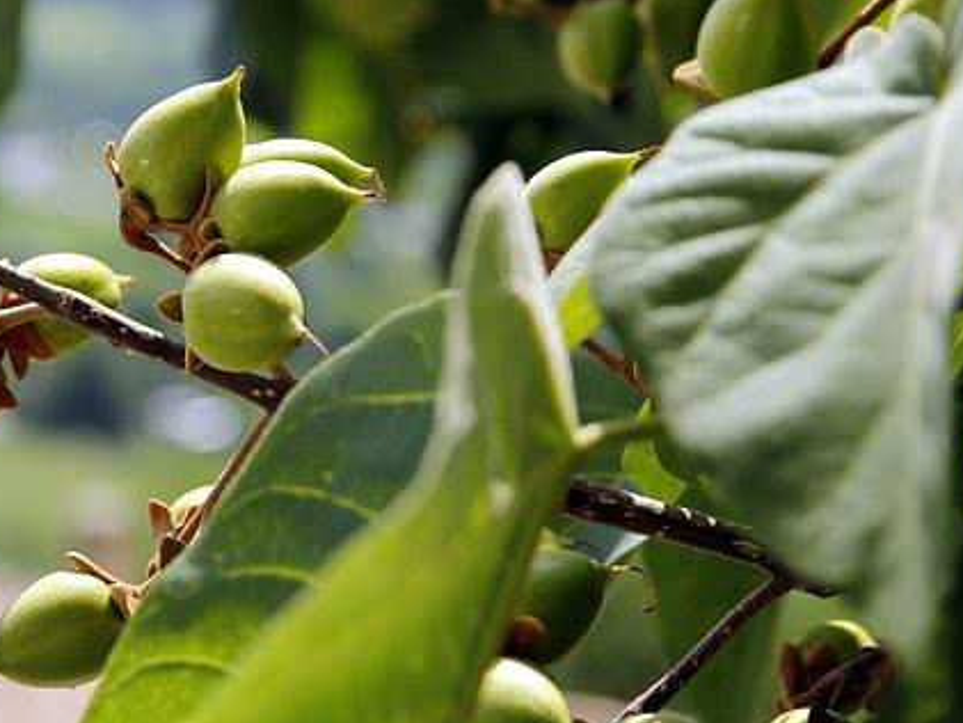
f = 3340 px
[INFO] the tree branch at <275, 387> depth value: 68.0 cm
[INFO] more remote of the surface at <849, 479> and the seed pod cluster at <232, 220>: The seed pod cluster at <232, 220>
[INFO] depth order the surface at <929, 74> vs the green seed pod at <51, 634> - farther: The green seed pod at <51, 634>
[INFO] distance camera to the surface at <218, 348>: 66.5 cm
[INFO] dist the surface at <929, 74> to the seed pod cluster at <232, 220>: 17.6 cm
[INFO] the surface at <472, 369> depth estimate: 54.2 cm
